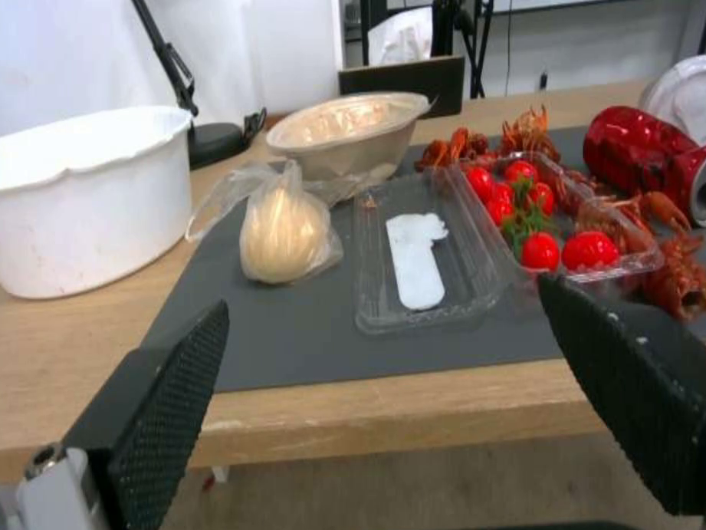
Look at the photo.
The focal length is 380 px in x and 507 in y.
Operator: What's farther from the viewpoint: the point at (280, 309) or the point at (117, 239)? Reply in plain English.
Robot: Out of the point at (280, 309) and the point at (117, 239), the one further from the camera is the point at (117, 239).
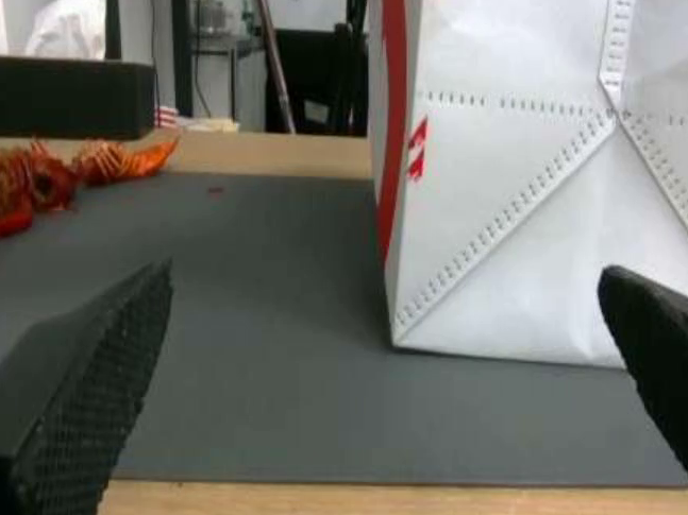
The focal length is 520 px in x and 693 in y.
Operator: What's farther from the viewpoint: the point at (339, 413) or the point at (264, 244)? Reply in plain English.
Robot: Out of the point at (339, 413) and the point at (264, 244), the one further from the camera is the point at (264, 244).
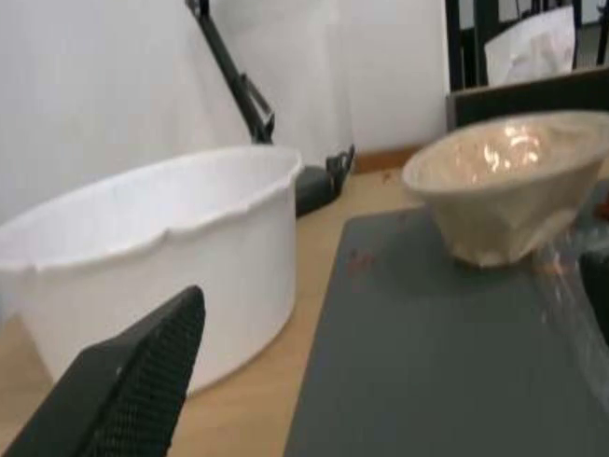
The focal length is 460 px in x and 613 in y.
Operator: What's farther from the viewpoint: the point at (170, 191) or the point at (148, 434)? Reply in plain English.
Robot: Out of the point at (170, 191) and the point at (148, 434), the one further from the camera is the point at (170, 191).
